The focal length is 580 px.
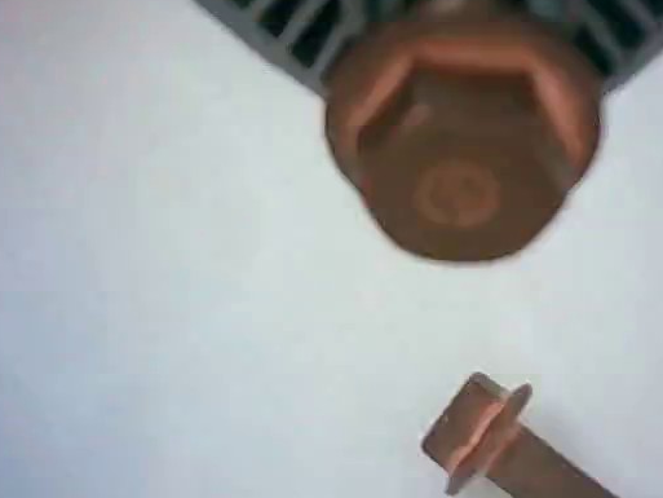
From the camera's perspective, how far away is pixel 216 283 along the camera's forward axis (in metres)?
0.249

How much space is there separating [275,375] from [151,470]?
0.193ft

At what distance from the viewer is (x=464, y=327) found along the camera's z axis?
0.826 feet

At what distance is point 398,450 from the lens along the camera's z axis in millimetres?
233

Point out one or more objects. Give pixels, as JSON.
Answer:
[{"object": "spare bolt", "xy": [547, 470]}, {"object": "held bolt", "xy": [463, 133]}]

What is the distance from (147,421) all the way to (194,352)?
1.24 inches

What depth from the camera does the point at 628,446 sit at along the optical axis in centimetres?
24.1

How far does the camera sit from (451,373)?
245mm

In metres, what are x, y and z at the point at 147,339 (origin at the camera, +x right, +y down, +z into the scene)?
(-0.076, 0.037, 0.239)

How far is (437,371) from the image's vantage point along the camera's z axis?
0.802 ft

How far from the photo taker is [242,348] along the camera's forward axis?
241 millimetres

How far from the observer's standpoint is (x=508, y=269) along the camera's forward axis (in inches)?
10.31

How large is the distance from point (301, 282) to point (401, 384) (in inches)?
2.35

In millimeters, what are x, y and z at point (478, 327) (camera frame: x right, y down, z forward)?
(63, 34, 252)
